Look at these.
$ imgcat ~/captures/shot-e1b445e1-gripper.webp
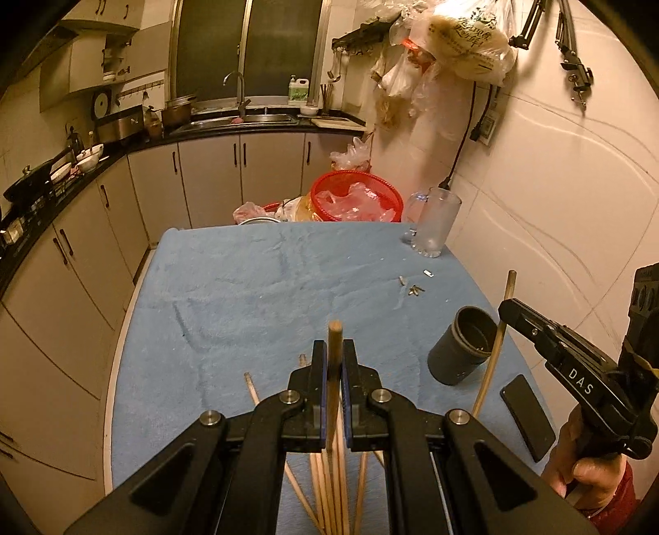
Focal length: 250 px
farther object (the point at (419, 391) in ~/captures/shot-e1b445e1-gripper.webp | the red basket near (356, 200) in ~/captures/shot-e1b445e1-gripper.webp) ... red basket near (356, 200) in ~/captures/shot-e1b445e1-gripper.webp
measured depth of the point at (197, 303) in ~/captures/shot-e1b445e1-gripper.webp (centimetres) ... 38.5
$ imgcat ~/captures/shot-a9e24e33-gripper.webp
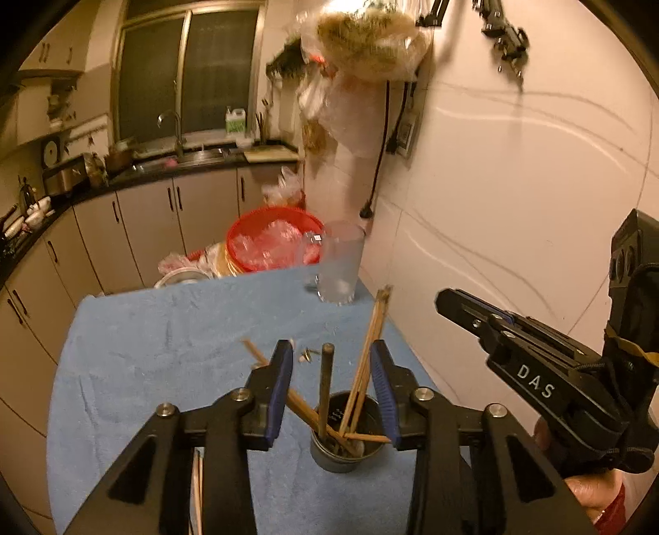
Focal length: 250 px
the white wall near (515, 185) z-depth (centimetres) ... 28.9
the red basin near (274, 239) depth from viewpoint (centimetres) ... 76.5
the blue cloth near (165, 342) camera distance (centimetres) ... 37.9
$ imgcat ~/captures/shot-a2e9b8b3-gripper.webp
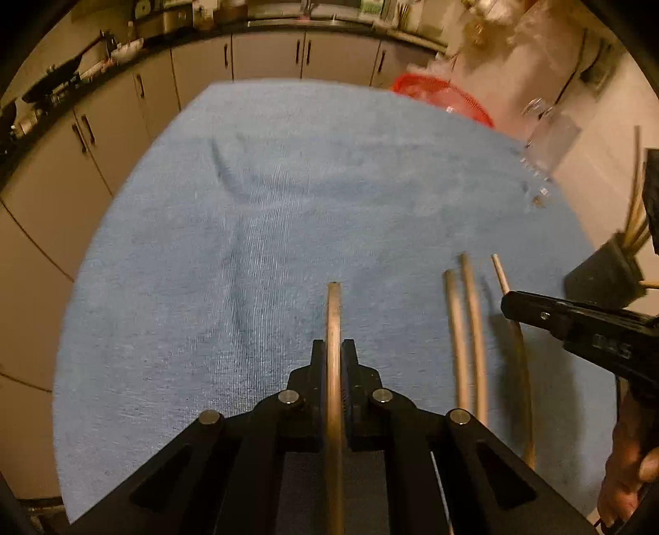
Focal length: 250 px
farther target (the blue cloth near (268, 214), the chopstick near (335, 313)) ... blue cloth
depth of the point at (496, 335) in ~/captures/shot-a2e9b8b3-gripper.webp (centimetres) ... 15.9
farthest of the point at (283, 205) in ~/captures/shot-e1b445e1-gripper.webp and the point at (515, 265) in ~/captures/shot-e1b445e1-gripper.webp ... point at (283, 205) in ~/captures/shot-e1b445e1-gripper.webp
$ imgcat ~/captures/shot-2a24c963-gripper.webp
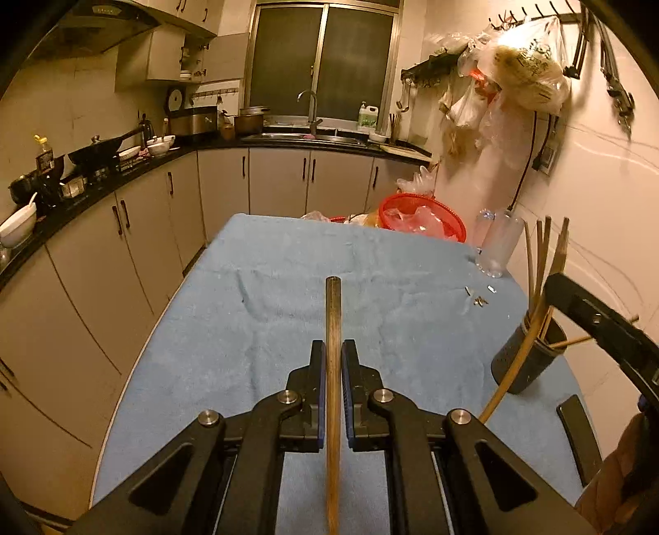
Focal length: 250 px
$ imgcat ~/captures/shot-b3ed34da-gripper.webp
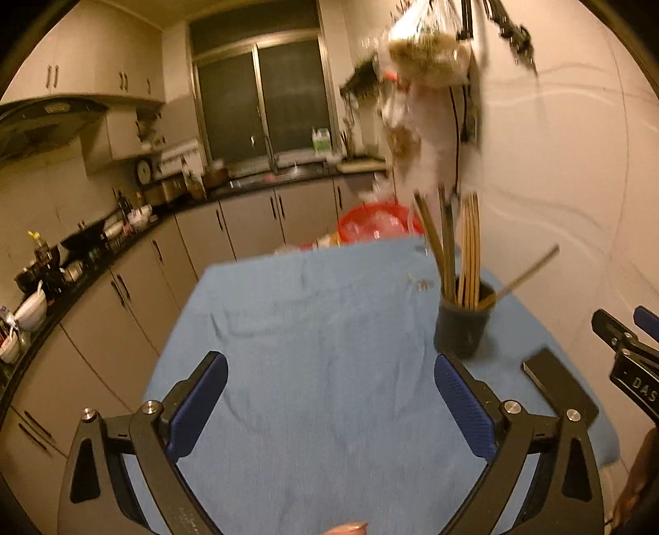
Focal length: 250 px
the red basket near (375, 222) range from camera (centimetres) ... 89.2
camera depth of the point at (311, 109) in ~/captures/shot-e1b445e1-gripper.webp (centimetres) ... 142.9
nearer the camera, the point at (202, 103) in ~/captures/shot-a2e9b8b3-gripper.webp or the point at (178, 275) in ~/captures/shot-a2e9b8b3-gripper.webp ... point at (178, 275) in ~/captures/shot-a2e9b8b3-gripper.webp
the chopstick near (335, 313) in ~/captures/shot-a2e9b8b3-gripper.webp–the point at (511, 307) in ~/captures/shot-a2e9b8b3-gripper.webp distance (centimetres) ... 12.2
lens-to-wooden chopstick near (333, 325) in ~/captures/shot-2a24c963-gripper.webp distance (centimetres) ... 11.7
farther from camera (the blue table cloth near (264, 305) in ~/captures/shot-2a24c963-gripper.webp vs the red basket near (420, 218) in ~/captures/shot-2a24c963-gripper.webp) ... red basket
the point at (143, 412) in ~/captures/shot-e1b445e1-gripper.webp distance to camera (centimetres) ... 23.9
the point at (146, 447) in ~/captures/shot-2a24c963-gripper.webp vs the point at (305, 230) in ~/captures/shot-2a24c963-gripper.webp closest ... point at (146, 447) in ~/captures/shot-2a24c963-gripper.webp
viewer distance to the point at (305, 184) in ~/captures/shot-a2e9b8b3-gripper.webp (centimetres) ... 20.0
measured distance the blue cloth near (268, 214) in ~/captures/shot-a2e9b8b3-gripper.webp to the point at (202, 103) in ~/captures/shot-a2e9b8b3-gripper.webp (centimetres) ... 27.3
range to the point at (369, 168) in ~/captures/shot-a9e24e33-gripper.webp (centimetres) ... 67.3
